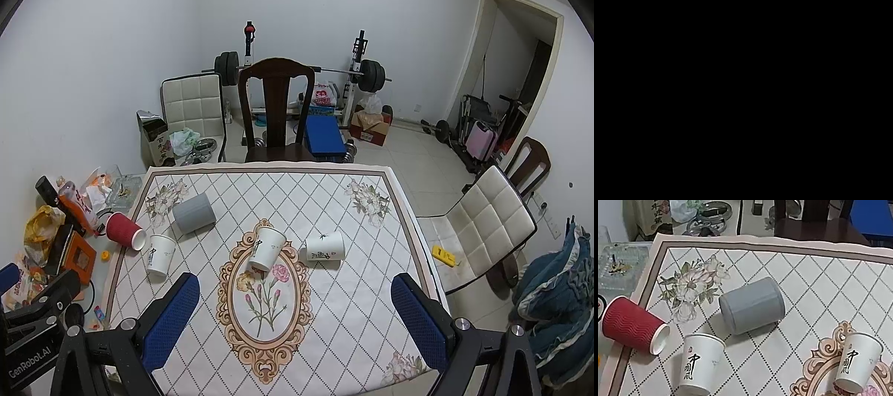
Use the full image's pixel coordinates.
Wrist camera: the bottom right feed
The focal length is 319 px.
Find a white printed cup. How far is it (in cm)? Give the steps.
Location: (700, 364)
Edges: (681, 361), (715, 367)
Apparent size = √((715 - 681)² + (367 - 361)²) = 35 px
True size ≈ 5.7 cm
Distance = focal length · true size / apparent size = 319 · 5.7 / 35 = 52.0 cm
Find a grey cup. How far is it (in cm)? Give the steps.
Location: (751, 306)
Edges: (723, 317), (783, 297)
Apparent size = √((783 - 723)² + (317 - 297)²) = 63 px
True size ≈ 11.2 cm
Distance = focal length · true size / apparent size = 319 · 11.2 / 63 = 56.7 cm
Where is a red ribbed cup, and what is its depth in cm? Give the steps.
Location: (633, 326)
Edges: (605, 312), (666, 342)
Apparent size = √((666 - 605)² + (342 - 312)²) = 68 px
True size ≈ 12.8 cm
Distance = focal length · true size / apparent size = 319 · 12.8 / 68 = 60.0 cm
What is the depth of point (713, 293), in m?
0.669
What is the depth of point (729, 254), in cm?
73.9
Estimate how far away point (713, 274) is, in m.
0.704
